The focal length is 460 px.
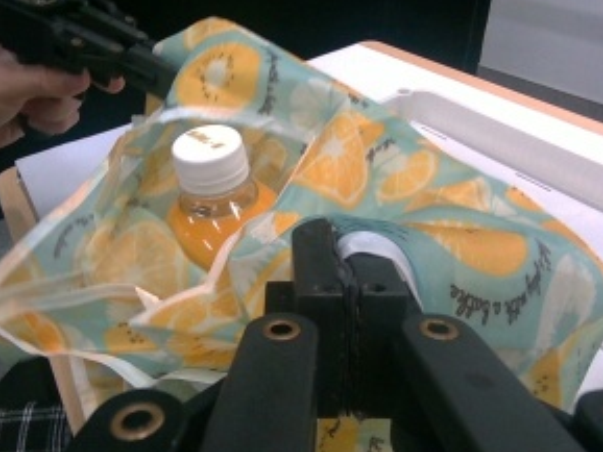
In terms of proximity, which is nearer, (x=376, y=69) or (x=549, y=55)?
(x=376, y=69)

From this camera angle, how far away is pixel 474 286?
0.413 ft

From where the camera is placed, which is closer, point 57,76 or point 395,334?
point 395,334

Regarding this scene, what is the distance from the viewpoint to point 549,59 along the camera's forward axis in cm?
169.6

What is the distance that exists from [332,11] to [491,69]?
896 millimetres

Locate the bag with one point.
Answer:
(435, 188)

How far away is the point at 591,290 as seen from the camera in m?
0.13

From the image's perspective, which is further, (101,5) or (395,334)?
(101,5)

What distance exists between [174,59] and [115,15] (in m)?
0.07

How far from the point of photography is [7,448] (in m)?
0.36

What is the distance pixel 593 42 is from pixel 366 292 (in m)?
1.89

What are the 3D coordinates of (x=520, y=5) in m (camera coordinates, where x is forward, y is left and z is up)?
(1.674, -0.800, 0.809)

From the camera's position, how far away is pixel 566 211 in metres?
0.38

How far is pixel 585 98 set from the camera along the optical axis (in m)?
1.67

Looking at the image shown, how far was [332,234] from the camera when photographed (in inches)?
4.31

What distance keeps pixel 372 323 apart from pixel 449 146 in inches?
16.58

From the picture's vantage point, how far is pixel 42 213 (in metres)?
0.43

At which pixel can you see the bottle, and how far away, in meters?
(209, 180), 0.182 meters

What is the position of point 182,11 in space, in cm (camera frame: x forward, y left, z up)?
(107.9, 28.5, 51.4)
